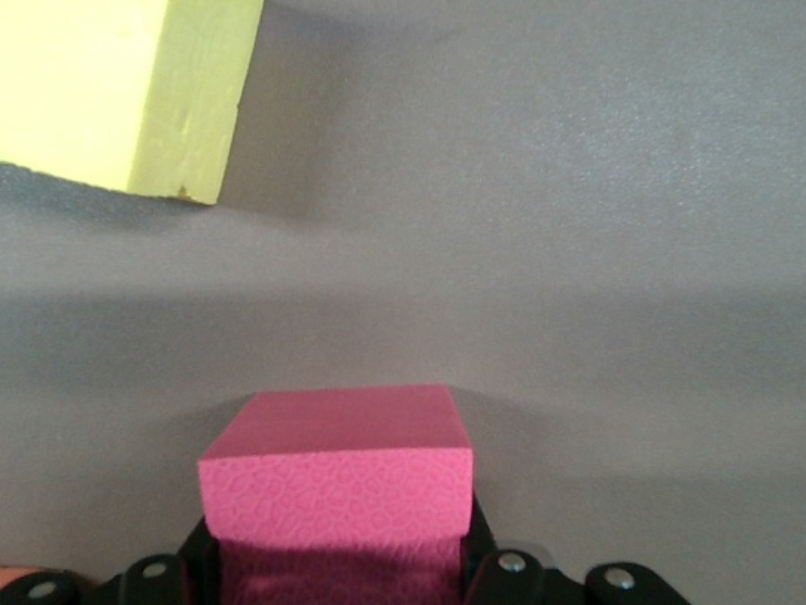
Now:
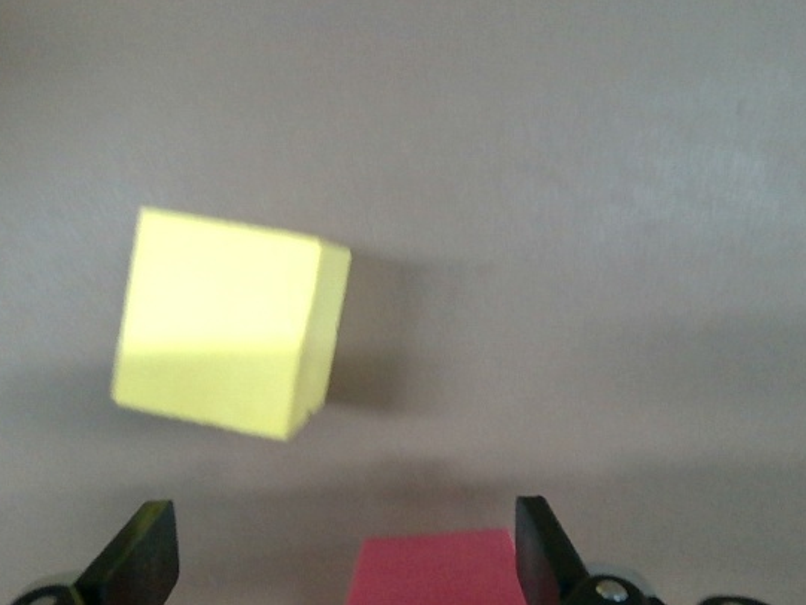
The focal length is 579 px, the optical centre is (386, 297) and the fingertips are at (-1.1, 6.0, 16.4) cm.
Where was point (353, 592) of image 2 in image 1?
[227, 432]
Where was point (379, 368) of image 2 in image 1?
[294, 168]
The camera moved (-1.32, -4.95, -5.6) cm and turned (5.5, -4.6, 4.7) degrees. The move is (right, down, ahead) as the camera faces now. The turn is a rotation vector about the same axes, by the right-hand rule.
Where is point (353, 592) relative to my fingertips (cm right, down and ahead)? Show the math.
Match in image 1: (227, 432)
Lens distortion: small
With the camera's turn undone = (227, 432) rotated by (-5.5, 4.6, -4.7) degrees = (286, 500)
Shift in y = 500 - 592 = -92 px
Pixels from centre = 500 - 297 = 203 px
Depth = (focal length * move down - pixels from centre * move ahead) / shift = (579 * (-4.95) - 203 * (-5.6)) / (-92) = (-2866.05 - (-1136.8)) / (-92) = -1729.25 / (-92) = 18.8 cm
Right of the camera = (x - centre x) * depth / focal length = (353 - 386) * 18.8 / 579 = -1.1 cm
Down from the camera = (y - centre y) * depth / focal length = (592 - 297) * 18.8 / 579 = 9.6 cm
Offset = (right, down, depth) - fingertips = (-1.1, 9.6, 18.8) - (-1.1, 6.0, 16.4) = (0.0, 3.6, 2.4) cm
Between the fingers? no
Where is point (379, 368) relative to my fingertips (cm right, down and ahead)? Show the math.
Match in image 1: (294, 168)
Lens distortion: small
With the camera's turn undone = (294, 168) rotated by (-5.5, 4.6, -4.7) degrees = (335, 232)
Shift in y = 232 - 368 = -136 px
Pixels from centre = 232 - 297 = -65 px
Depth = (focal length * move down - pixels from centre * move ahead) / shift = (579 * (-4.95) - (-65) * (-5.6)) / (-136) = (-2866.05 - 364) / (-136) = -3230.05 / (-136) = 23.8 cm
Right of the camera = (x - centre x) * depth / focal length = (379 - 386) * 23.8 / 579 = -0.3 cm
Down from the camera = (y - centre y) * depth / focal length = (368 - 297) * 23.8 / 579 = 2.9 cm
Offset = (right, down, depth) - fingertips = (-0.3, 2.9, 23.8) - (-1.1, 6.0, 16.4) = (0.8, -3.1, 7.4) cm
Between the fingers? no
